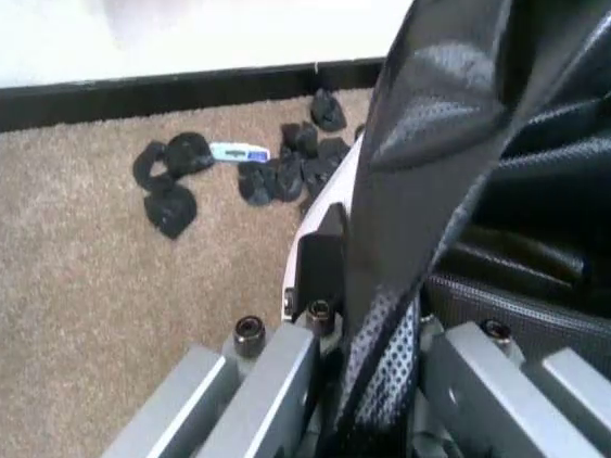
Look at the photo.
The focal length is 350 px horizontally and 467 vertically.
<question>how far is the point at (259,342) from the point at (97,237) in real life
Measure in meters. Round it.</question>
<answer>The segment joining the point at (97,237) and the point at (259,342) has a length of 0.44 meters.</answer>
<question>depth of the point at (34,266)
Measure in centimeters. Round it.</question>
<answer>From the viewpoint of this photo, the point at (34,266) is 41 centimeters away.</answer>
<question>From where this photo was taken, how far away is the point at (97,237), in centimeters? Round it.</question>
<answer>The point at (97,237) appears at a camera distance of 45 centimeters.</answer>
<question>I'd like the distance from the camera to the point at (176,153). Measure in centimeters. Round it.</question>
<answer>From the lens, the point at (176,153) is about 52 centimeters away.</answer>
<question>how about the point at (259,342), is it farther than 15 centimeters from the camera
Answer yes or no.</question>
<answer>no</answer>
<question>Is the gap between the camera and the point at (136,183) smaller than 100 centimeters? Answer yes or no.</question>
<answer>yes</answer>
